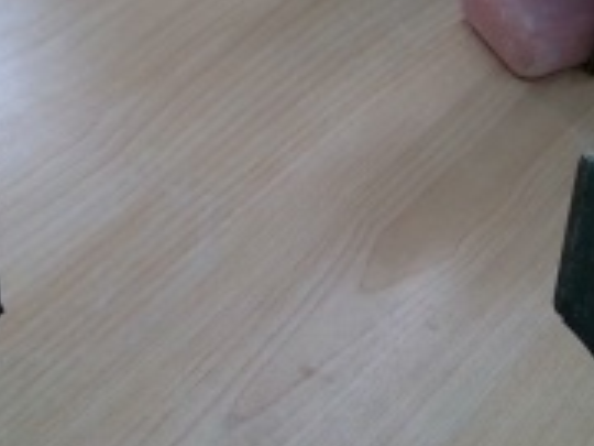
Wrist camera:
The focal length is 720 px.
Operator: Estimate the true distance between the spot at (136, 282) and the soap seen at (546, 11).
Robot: About 18.4 cm.
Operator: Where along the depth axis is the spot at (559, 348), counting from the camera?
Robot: About 22.6 cm.
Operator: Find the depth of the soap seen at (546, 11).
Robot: About 28.2 cm.
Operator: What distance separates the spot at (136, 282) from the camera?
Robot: About 24.3 cm.
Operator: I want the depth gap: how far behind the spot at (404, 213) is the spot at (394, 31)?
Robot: About 6.1 cm.
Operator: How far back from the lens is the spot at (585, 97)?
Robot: About 29.1 cm.
